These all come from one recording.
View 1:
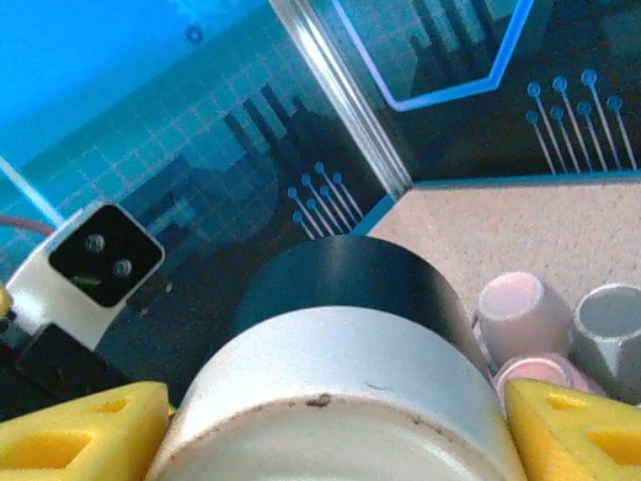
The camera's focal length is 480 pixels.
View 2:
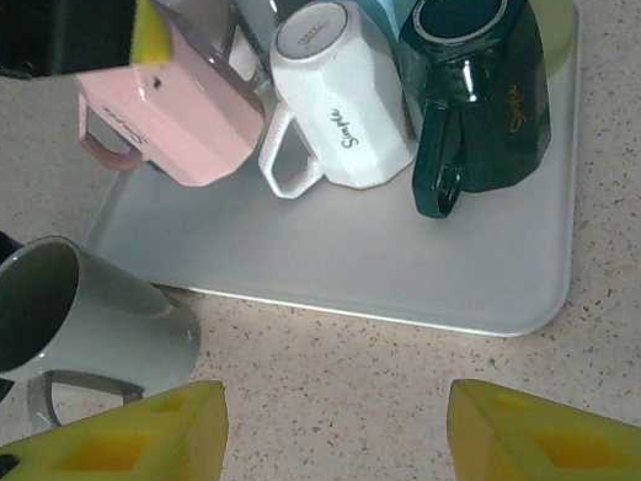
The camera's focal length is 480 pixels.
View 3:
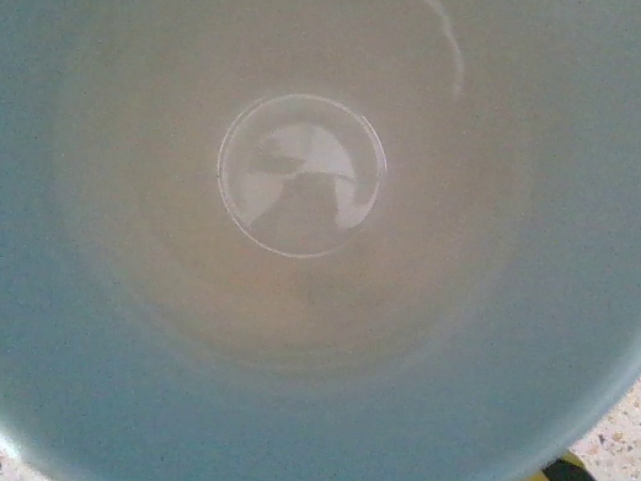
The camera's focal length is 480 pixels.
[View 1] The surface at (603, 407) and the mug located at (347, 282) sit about 5.1 centimeters from each other.
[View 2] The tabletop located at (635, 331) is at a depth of 24.9 centimeters.
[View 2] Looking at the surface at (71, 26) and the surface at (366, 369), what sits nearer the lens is the surface at (71, 26).
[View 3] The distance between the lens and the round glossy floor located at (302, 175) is 13.9 centimeters.
